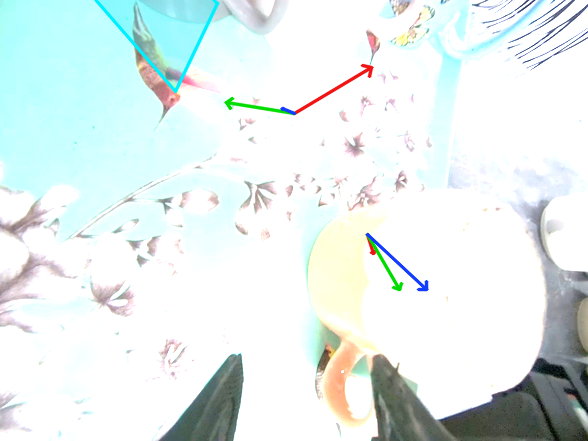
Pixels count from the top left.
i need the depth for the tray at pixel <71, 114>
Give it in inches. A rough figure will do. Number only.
5
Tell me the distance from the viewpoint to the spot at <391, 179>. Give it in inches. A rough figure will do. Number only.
8
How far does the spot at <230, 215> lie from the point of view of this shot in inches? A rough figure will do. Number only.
6
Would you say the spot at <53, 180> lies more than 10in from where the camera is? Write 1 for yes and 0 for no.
0
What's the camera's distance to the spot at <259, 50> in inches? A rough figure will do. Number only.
7
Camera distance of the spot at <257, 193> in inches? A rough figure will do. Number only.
6
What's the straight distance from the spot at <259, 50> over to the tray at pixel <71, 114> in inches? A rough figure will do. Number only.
4
